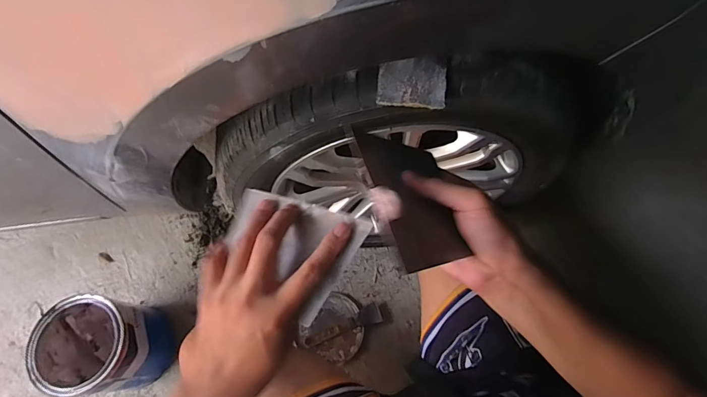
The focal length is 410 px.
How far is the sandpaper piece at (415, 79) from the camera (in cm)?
43.1
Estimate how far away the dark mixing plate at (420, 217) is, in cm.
35.2
